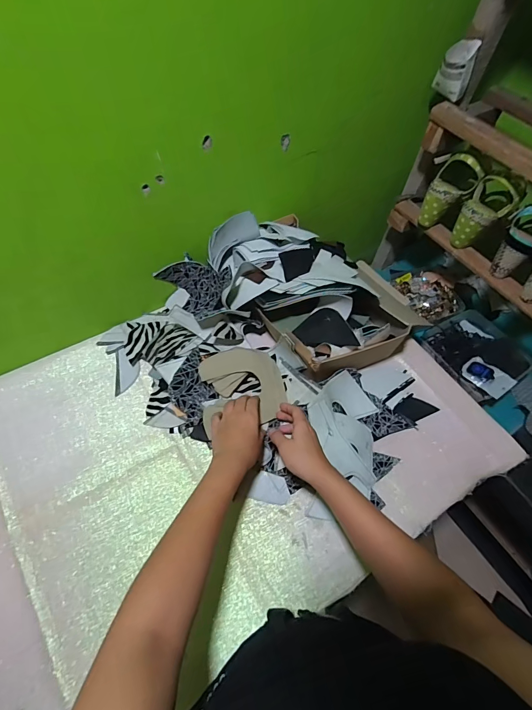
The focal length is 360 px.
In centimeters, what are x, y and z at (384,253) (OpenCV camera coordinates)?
(34.1, -29.0, 102.0)

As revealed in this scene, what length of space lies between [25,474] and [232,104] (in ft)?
2.214

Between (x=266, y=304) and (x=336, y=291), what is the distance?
11.7 centimetres

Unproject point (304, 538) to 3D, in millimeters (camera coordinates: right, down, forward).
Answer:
(59, 281, 547)

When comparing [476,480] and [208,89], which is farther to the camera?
[476,480]

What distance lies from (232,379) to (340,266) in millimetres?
294

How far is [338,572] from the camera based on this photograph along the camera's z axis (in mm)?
520

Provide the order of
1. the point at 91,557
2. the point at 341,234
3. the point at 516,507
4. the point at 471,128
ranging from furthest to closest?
the point at 341,234 → the point at 516,507 → the point at 471,128 → the point at 91,557

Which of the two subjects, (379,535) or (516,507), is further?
(516,507)

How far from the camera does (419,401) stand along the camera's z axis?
67.6 centimetres

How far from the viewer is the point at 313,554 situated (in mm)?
535

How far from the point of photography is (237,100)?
0.566 m

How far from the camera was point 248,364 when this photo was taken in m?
0.623

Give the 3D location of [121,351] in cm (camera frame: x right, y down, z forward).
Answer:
(-27.5, -0.7, 67.9)

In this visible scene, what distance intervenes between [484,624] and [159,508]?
1.421 ft

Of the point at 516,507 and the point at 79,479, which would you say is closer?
the point at 79,479

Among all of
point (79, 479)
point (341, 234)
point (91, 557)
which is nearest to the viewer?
point (91, 557)

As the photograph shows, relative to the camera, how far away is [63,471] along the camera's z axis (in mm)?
570

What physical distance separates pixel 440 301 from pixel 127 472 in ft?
2.668

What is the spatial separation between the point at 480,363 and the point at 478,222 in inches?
12.30

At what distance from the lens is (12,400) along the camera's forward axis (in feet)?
2.092

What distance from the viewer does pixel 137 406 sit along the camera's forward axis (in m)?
0.632

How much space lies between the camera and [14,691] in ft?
1.433
